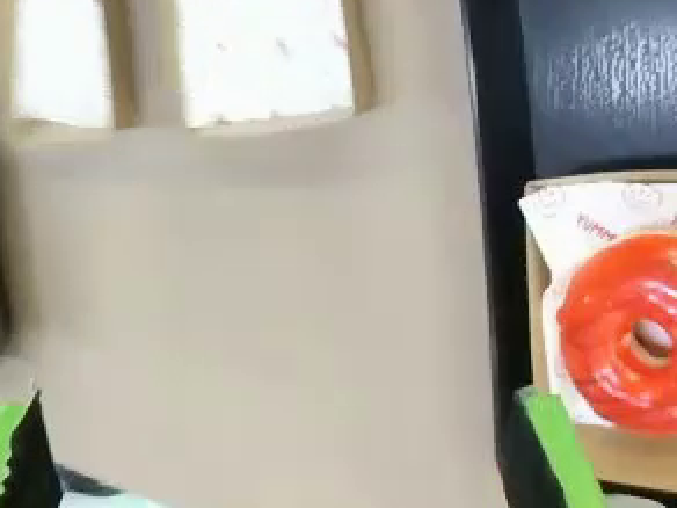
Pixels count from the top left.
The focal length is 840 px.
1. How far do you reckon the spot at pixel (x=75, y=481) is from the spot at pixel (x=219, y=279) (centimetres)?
51.1 centimetres.
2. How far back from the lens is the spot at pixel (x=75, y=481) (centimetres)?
94.0 centimetres.
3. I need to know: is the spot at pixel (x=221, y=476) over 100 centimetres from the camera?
No.
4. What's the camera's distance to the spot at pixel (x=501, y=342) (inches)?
16.2 inches.
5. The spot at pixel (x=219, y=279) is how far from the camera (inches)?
22.0 inches.
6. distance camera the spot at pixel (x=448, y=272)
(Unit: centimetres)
45.5 centimetres.
